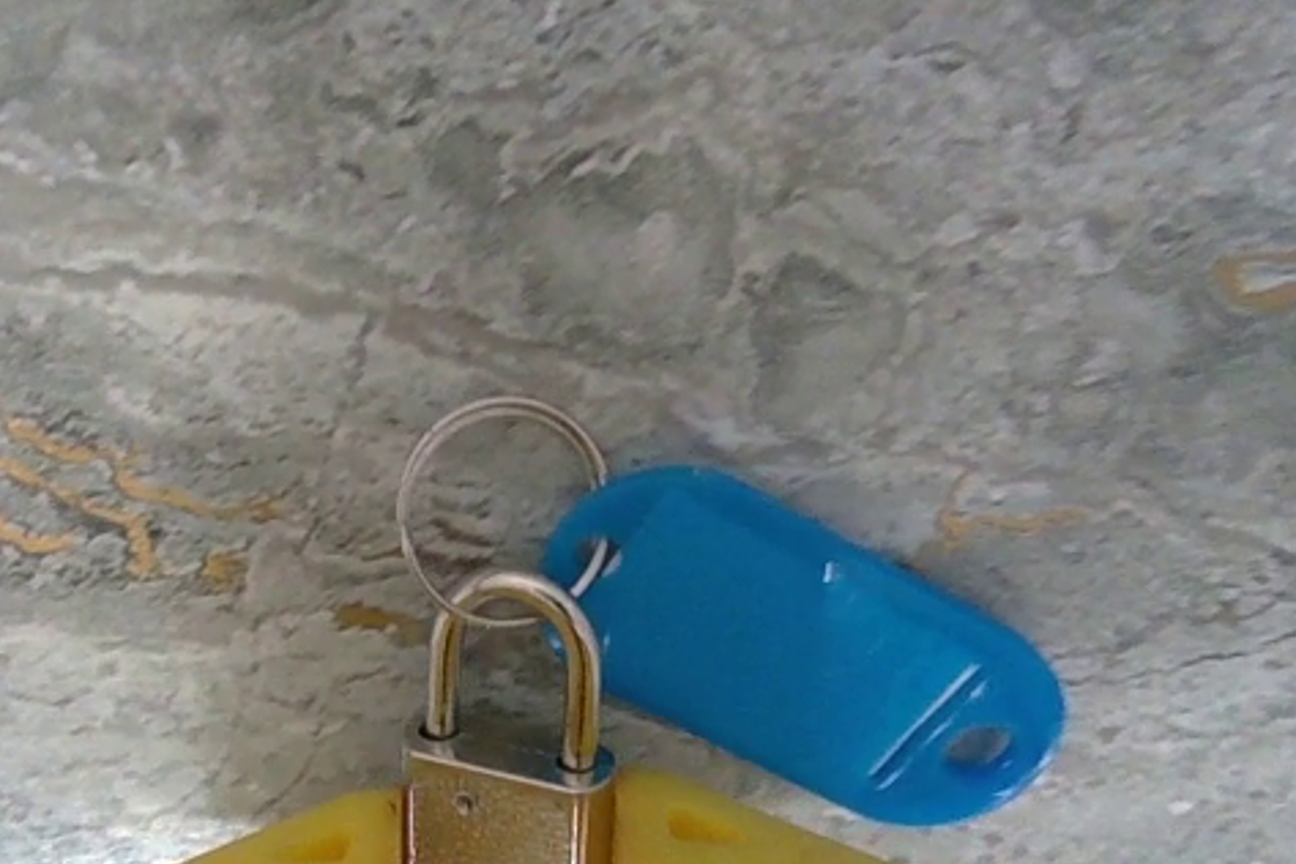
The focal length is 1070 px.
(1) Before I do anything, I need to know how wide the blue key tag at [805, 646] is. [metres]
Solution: About 0.021 metres, judging by the image.
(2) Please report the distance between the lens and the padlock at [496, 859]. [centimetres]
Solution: Around 8.9 centimetres.
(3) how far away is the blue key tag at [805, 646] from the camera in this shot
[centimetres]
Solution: Depth: 8.9 centimetres.
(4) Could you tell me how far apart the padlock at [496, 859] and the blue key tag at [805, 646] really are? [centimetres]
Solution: 3.1 centimetres
